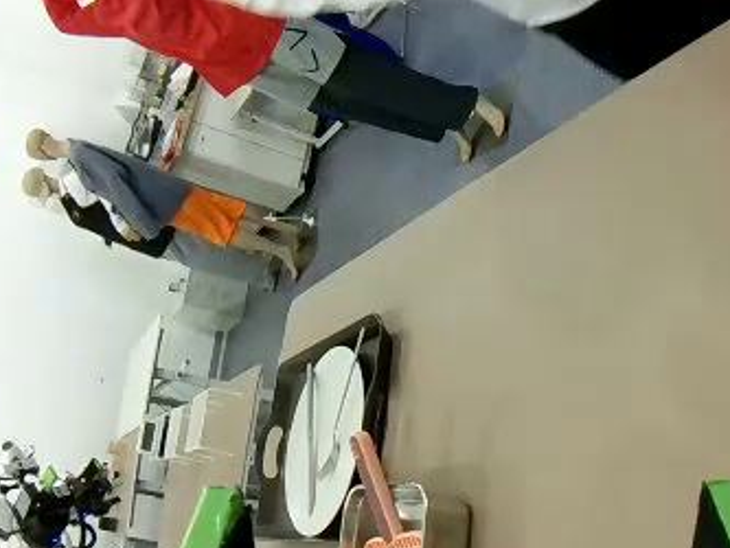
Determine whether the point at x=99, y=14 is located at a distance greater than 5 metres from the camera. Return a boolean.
False
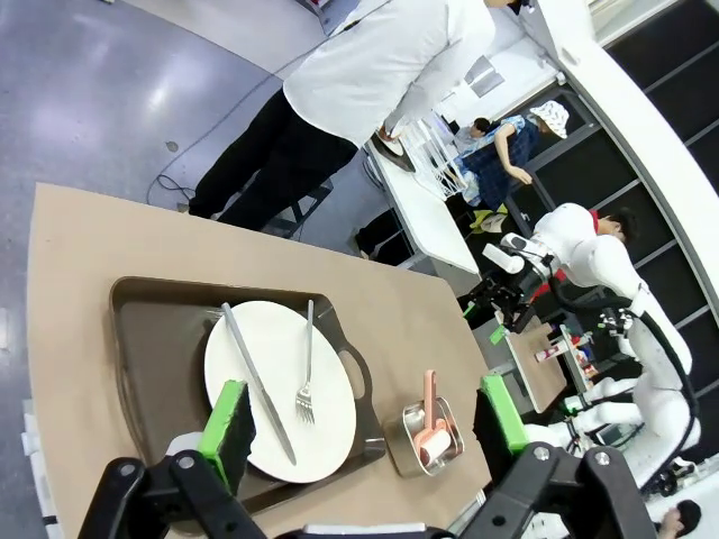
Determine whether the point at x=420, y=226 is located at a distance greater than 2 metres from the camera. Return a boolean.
False
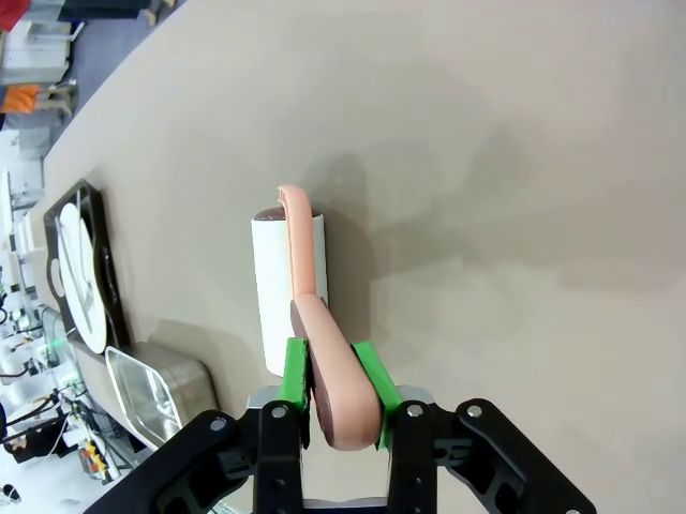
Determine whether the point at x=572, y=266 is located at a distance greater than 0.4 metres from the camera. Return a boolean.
False
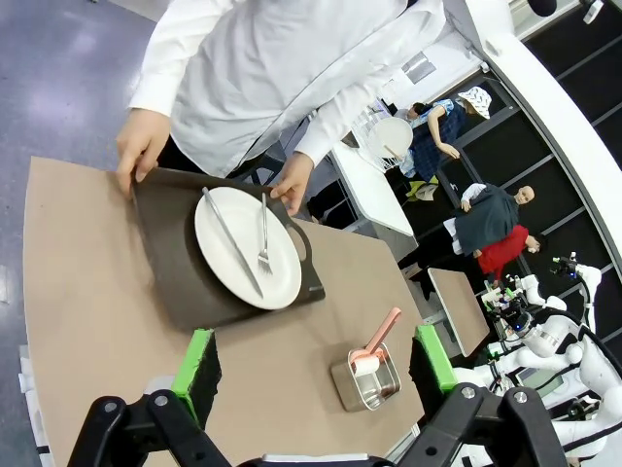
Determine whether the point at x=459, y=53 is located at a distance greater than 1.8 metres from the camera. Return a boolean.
True
